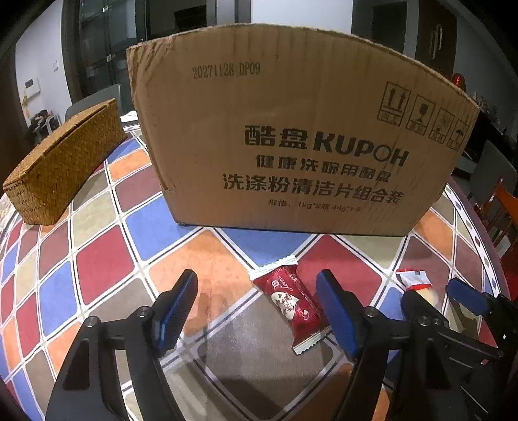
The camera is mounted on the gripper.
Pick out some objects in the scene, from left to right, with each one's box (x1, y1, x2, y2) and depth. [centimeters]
- cardboard box: [127, 24, 479, 235], 9.6 cm
- red snack packet: [249, 255, 331, 354], 12.3 cm

